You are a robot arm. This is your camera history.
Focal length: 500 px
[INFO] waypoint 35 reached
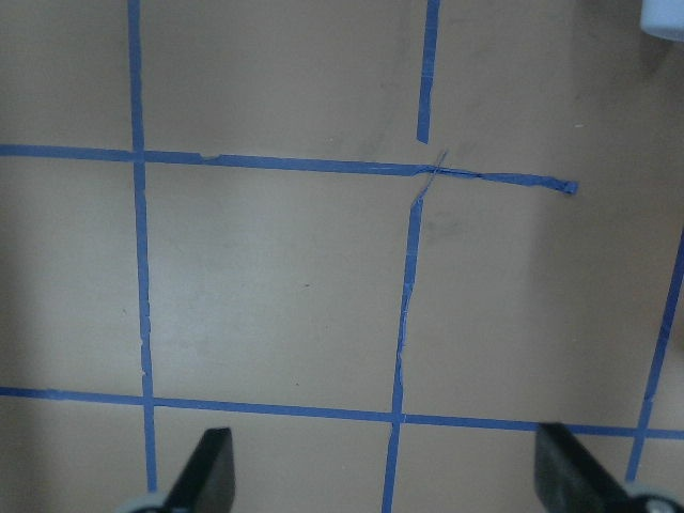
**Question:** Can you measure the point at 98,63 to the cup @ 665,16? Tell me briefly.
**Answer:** Close to 17.2 in.

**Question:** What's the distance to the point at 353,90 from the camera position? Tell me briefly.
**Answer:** The point at 353,90 sits about 16.2 in away.

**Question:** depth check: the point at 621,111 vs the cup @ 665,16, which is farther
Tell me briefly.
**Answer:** The point at 621,111 is deeper.

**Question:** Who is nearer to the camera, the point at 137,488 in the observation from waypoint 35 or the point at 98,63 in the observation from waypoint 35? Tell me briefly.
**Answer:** The point at 98,63 in the observation from waypoint 35 is in front.

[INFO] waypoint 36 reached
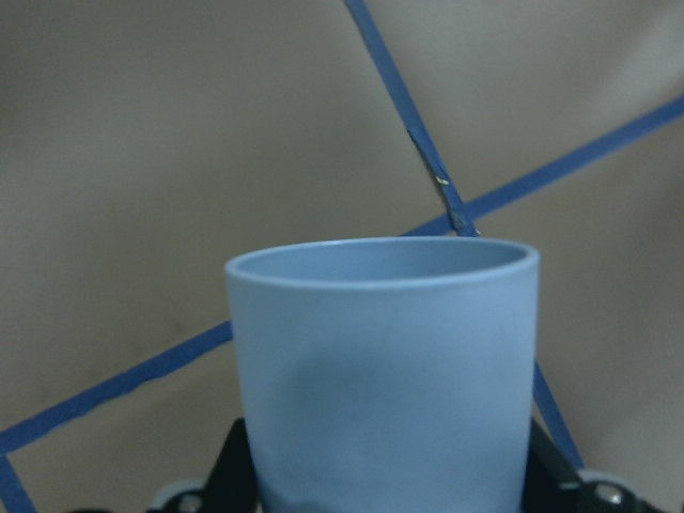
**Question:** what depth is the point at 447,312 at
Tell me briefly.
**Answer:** The point at 447,312 sits about 4.9 in away.

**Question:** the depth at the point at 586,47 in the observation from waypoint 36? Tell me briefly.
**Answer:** It's about 11.4 in away.

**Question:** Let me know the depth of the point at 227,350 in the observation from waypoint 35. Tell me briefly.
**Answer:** Its depth is about 18.3 in.

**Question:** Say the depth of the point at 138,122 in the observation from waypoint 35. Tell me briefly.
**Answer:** 16.7 in, roughly.

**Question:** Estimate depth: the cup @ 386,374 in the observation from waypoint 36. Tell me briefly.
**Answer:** It's about 4.8 in away.

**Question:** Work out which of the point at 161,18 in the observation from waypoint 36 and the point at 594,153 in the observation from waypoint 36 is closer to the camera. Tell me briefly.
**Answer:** The point at 161,18 in the observation from waypoint 36 is closer.

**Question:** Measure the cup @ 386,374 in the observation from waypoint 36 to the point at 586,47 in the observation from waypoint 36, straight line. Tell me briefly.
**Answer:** Best guess: 10.4 in.

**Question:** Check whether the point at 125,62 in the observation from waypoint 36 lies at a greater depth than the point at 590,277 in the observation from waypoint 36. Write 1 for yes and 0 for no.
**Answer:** 0

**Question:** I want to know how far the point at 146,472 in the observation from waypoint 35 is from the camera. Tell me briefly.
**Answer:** 19.6 in.

